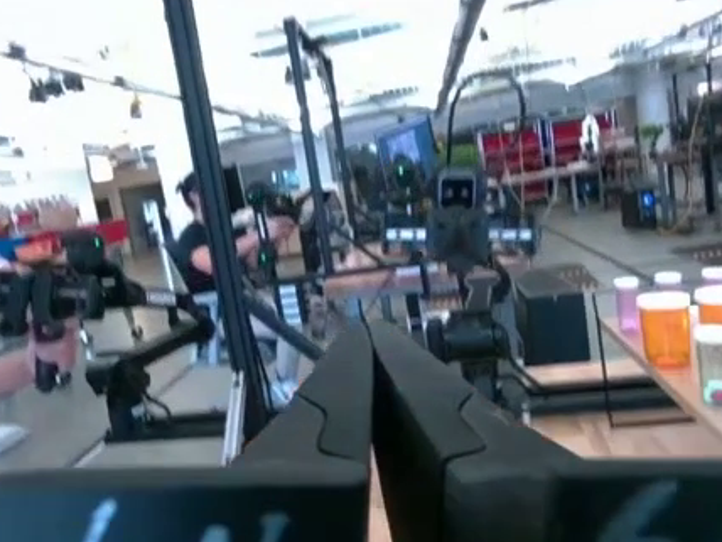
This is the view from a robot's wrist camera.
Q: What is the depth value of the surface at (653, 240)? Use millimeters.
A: It's roughly 5254 millimeters from the lens.
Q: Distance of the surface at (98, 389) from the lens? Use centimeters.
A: Looks like 92.9 centimeters.
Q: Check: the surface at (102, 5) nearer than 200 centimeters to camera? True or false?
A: False
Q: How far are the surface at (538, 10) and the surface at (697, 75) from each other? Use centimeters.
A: About 159.7 centimeters apart.
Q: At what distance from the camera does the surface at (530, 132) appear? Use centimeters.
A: That's 508.4 centimeters.
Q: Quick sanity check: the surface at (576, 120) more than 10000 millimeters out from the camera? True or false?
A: False
